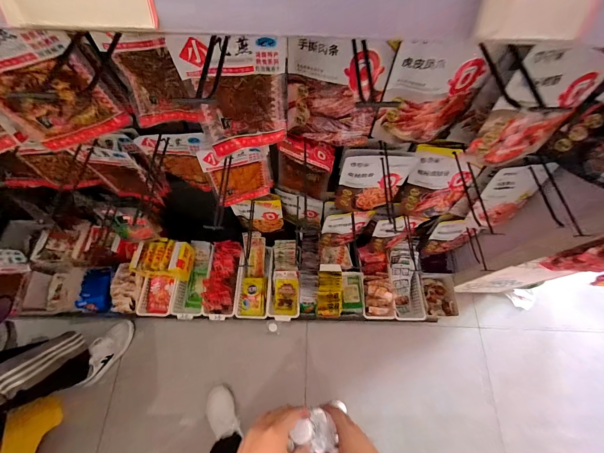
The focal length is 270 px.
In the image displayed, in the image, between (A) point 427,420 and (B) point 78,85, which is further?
(A) point 427,420

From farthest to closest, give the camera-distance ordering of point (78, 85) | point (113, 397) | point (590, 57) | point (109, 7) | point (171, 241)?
point (113, 397) > point (171, 241) > point (78, 85) > point (590, 57) > point (109, 7)

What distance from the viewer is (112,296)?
1.059 m

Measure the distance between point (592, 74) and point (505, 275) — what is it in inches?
32.78

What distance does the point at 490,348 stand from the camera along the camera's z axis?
1497mm

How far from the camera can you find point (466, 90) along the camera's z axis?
0.486 metres

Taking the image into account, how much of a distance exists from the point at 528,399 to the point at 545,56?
1893 mm

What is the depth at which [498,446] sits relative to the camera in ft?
3.672

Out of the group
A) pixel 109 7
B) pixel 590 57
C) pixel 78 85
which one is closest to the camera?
pixel 109 7

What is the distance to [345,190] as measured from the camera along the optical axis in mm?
771

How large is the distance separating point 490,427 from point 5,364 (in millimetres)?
1726

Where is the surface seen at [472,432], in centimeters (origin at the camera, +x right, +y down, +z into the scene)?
(71.5, 86.3, 115.2)

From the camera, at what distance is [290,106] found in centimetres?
54.2

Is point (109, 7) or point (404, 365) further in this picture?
point (404, 365)

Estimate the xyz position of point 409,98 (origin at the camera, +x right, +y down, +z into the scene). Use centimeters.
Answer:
(19.4, -23.1, 49.5)

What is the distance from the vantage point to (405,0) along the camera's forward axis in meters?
0.379

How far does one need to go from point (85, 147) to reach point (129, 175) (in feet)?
0.410

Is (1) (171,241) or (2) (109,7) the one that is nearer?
(2) (109,7)

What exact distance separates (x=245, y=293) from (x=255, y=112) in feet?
2.671

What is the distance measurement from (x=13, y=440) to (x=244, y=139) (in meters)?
1.437

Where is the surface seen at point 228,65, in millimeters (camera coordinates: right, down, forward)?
(-104, -229, 391)

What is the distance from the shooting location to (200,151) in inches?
25.66

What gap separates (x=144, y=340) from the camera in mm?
1662
